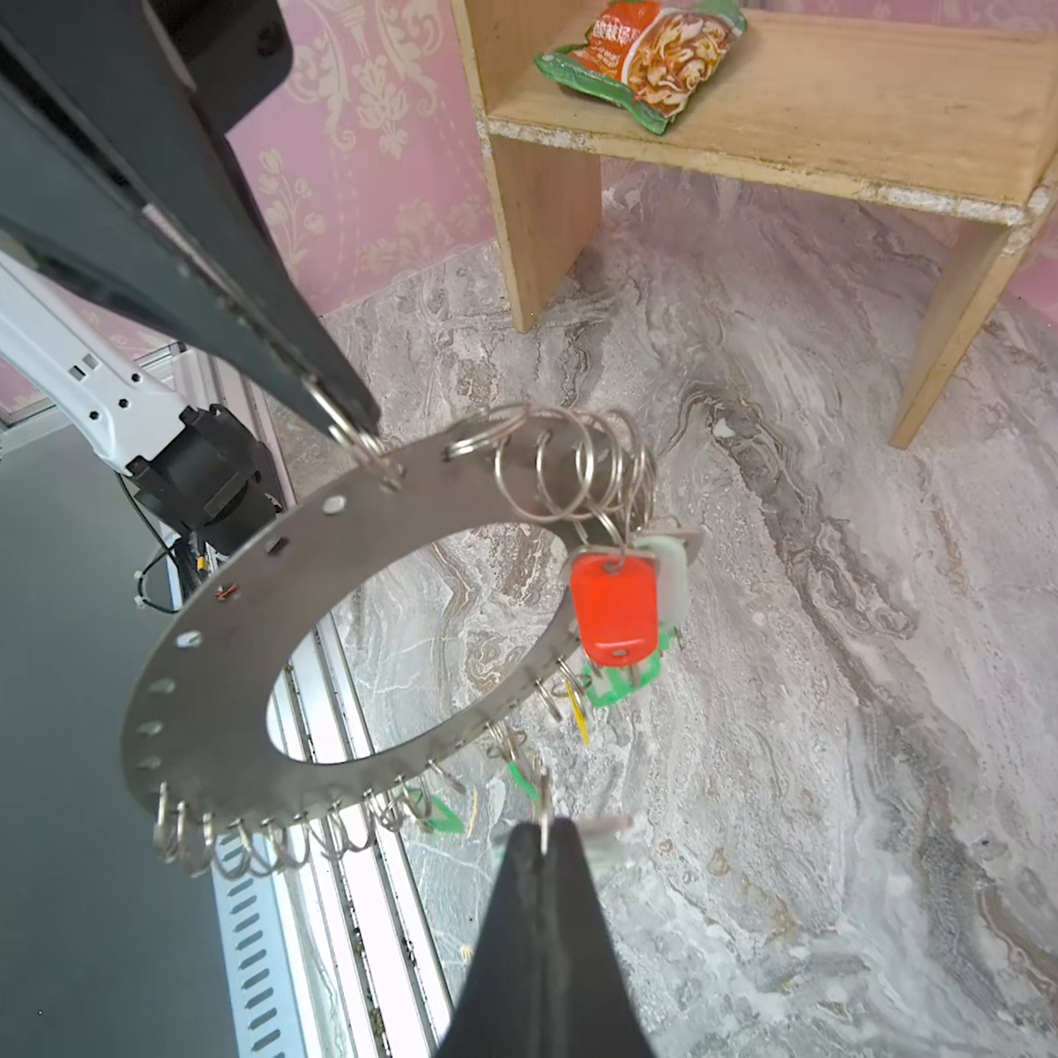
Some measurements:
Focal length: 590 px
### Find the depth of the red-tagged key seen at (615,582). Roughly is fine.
15cm

